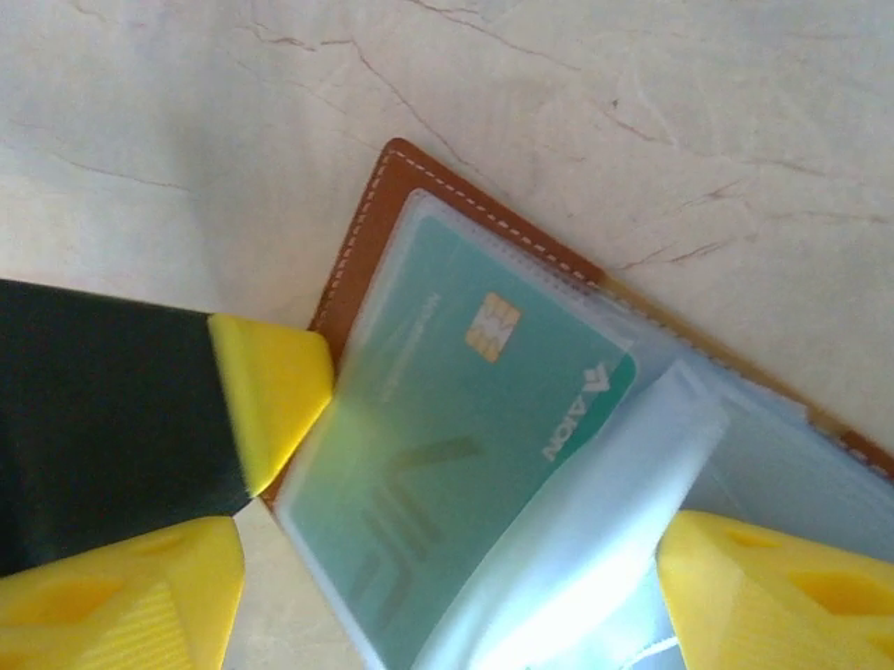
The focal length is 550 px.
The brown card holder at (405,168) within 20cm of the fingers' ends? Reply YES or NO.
YES

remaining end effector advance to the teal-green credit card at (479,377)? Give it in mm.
20

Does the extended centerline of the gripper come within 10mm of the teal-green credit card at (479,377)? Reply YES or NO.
NO

